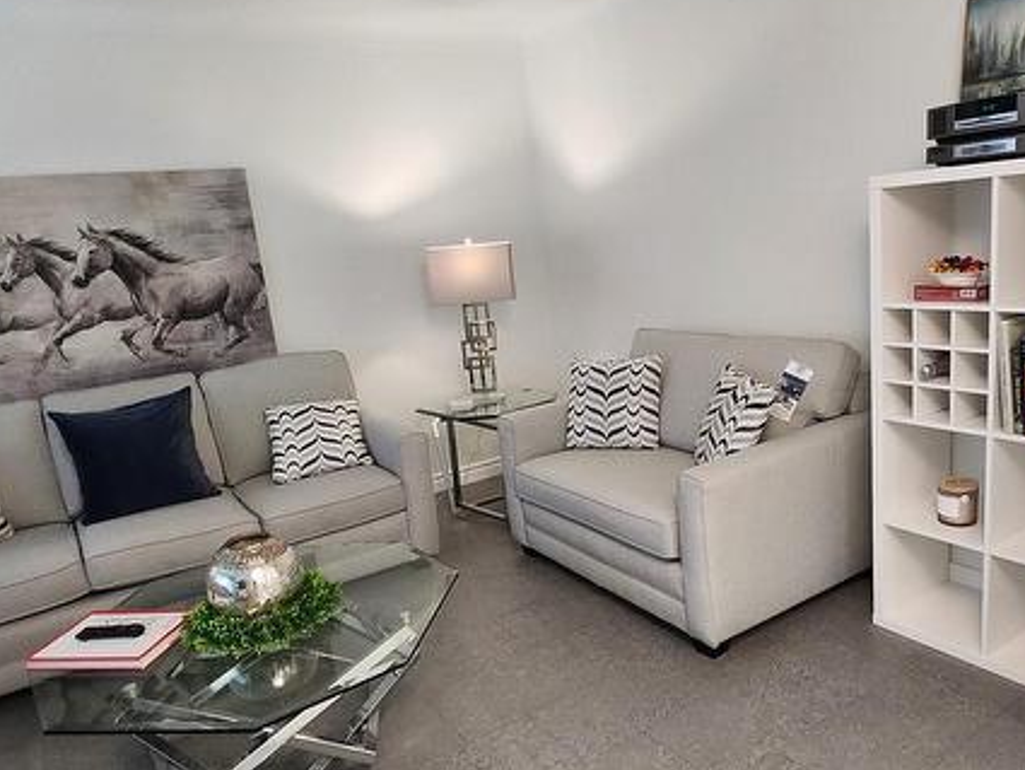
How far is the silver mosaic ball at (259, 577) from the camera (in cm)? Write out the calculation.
Opposite edges: (206, 571), (301, 571)
Physical span across the view ≈ 23.5 cm
Apparent span = 301 − 206 = 95 px
Focal length ≈ 800 px
Depth = focal length × physical span / apparent span = 800 × 23.5 / 95 = 197.9 cm
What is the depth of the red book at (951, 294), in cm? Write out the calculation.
Opposite edges: (913, 292), (988, 294)
Physical span across the view ≈ 20.7 cm
Apparent span = √((988 − 913)² + (294 − 292)²) = 75 px
Depth = focal length × physical span / apparent span = 800 × 20.7 / 75 = 220.8 cm
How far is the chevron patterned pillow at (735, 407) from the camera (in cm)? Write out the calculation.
Opposite edges: (736, 366), (698, 464)
Physical span across the view ≈ 36.3 cm
Apparent span = √((736 − 698)² + (464 − 366)²) = 105 px
Depth = focal length × physical span / apparent span = 800 × 36.3 / 105 = 276.6 cm
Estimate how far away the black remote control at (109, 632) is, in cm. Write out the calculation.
Opposite edges: (76, 635), (144, 629)
Physical span across the view ≈ 17.7 cm
Apparent span = √((144 − 76)² + (635 − 629)²) = 68 px
Depth = focal length × physical span / apparent span = 800 × 17.7 / 68 = 208.2 cm
